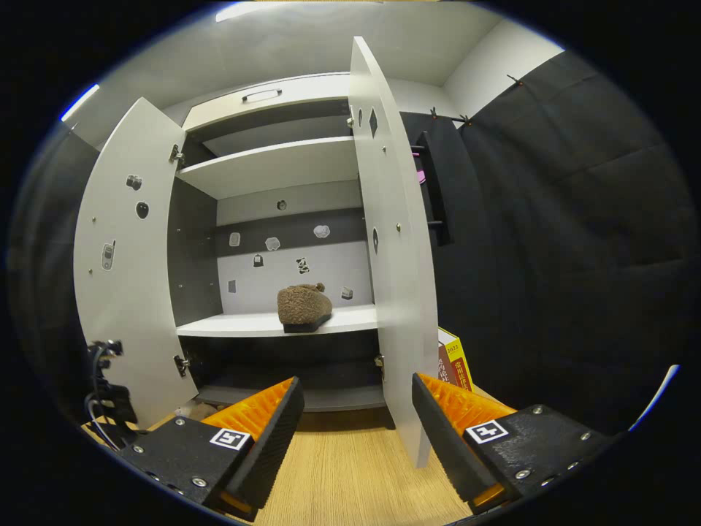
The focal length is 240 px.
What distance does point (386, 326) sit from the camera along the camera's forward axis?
337 millimetres

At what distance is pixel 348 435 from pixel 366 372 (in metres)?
0.202

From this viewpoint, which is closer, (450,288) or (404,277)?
(404,277)

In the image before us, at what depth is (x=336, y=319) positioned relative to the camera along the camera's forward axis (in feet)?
1.662

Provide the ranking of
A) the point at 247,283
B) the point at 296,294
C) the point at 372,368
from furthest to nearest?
the point at 247,283 → the point at 372,368 → the point at 296,294

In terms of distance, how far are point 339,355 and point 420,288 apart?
1.897ft

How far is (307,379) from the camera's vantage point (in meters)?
0.527

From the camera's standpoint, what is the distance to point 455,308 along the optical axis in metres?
0.803

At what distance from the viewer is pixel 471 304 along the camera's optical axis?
0.804 m

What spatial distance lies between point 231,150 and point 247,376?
2.561ft

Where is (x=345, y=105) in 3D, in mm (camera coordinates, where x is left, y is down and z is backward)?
(13, -455, -467)

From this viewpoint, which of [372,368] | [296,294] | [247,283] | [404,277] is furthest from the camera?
[247,283]

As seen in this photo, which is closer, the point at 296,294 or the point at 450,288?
the point at 296,294

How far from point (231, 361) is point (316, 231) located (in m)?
0.584

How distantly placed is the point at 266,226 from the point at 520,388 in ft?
4.127

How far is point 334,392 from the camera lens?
45.0 centimetres

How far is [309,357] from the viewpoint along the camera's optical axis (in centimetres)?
66.3

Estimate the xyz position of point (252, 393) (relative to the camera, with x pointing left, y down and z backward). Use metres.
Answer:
(0.236, 0.351, -0.440)

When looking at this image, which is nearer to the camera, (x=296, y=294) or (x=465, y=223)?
(x=296, y=294)

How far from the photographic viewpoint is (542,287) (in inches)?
24.63

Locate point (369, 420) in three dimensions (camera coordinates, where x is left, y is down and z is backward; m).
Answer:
(-0.048, 0.466, -0.479)

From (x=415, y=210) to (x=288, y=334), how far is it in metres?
0.338

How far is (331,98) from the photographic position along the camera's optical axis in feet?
1.401
